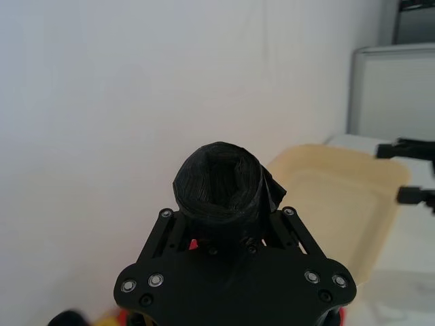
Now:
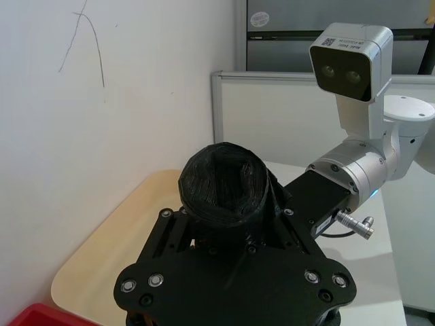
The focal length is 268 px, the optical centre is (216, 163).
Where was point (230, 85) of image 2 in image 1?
[376, 62]
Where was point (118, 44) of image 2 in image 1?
[280, 19]
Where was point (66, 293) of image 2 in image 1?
hidden
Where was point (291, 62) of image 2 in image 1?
out of view
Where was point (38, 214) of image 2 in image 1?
hidden
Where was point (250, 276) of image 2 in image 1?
on the gripper
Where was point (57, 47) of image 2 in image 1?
[238, 23]
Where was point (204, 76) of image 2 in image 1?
[347, 53]
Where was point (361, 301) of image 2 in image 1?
out of view
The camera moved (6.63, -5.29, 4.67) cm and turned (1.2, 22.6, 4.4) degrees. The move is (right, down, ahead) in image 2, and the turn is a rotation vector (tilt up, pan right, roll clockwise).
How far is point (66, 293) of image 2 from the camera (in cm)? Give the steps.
In image 1: hidden, so can't triangulate
Depth by eye: about 42.3 cm
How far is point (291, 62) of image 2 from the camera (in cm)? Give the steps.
In image 1: out of view, so can't triangulate
Depth by eye: about 102.9 cm
